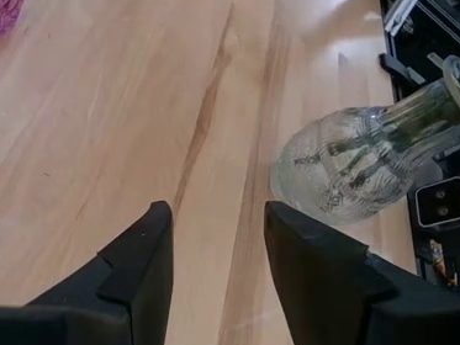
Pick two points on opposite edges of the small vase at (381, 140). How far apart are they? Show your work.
True size ≈ 5.7 cm
Edges: (363, 109), (409, 189)
Size in pixels = sqrt((409 - 363)^2 + (189 - 109)^2) = 92 px
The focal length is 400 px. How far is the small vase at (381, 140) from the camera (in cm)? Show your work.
Distance = focal length * true size / size in pixels = 400 * 5.7 / 92 = 24.8 cm
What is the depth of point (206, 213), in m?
0.25
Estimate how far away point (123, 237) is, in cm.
8.2
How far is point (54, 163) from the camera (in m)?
0.21
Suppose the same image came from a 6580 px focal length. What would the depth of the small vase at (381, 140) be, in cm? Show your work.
Distance = focal length * true size / size in pixels = 6580 * 5.7 / 92 = 407.7 cm
